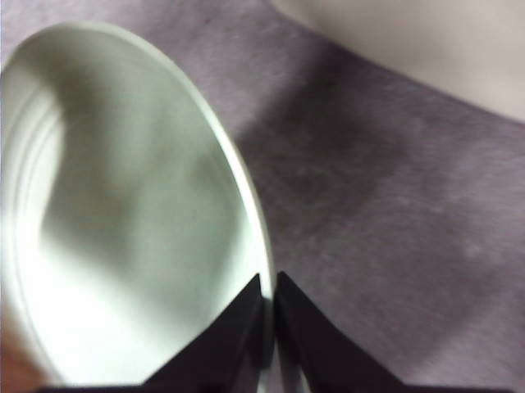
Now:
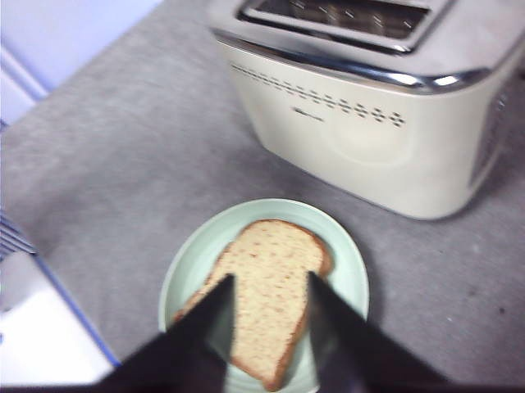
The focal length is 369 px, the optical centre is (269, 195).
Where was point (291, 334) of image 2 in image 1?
hidden
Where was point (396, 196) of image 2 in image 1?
[504, 87]
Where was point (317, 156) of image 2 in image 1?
[353, 15]
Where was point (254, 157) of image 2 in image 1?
[264, 26]
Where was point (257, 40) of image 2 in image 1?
out of view
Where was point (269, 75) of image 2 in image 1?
out of view
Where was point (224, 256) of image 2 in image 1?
hidden
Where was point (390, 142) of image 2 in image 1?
out of view
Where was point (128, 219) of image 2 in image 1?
hidden
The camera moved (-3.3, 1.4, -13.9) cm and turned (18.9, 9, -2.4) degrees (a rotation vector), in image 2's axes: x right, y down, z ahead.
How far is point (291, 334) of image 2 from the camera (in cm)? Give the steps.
In image 1: hidden, so can't triangulate
Depth ≈ 32.0 cm
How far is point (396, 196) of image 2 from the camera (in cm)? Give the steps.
In image 1: (504, 87)
Lens distortion: small
Without the rotation = (504, 87) rotated by (-18.9, -9, 2.4) degrees = (424, 223)
Shift in x = 424 - 396 = 28 px
Pixels from centre = 424 - 269 = 155 px
Depth = (focal length × move right - pixels from centre × move ahead) / shift = (369 × (-3.3) - 155 × (-13.9)) / 28 = (-1217.7 - (-2154.5)) / 28 = 936.8 / 28 = 33.5 cm
